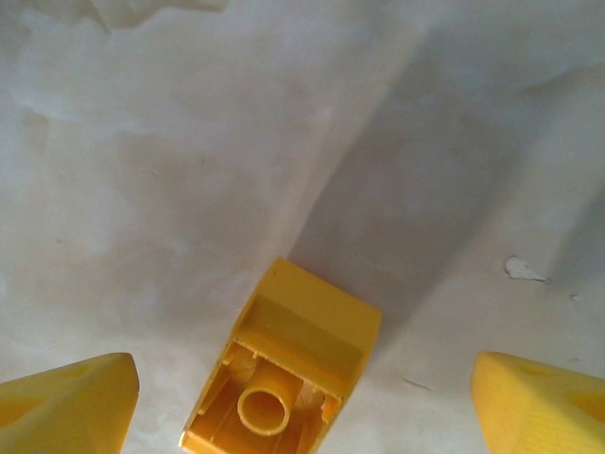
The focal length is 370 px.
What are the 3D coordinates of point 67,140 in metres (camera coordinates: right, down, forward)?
(-0.073, -0.028, 0.114)

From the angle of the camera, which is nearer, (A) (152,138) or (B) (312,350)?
(B) (312,350)

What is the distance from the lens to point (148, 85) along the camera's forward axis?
0.349 ft

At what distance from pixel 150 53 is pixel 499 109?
0.095 m

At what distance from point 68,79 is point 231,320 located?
0.287ft

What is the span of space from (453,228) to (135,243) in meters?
0.093

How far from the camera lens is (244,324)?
0.089m

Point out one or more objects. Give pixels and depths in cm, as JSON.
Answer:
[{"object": "lego", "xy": [284, 369], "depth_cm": 9.1}]

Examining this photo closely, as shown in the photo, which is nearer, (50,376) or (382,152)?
(50,376)

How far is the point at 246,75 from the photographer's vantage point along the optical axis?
101mm

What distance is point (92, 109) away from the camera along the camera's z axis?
0.111 meters

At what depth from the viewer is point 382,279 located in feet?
0.337

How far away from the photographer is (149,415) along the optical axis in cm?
12.5

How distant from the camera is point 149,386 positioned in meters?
0.123

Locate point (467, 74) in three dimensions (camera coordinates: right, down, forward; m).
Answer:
(0.040, -0.039, 0.091)

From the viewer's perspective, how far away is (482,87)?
0.091m

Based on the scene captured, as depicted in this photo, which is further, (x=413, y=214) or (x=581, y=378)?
(x=413, y=214)

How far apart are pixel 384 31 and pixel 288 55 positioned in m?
0.025
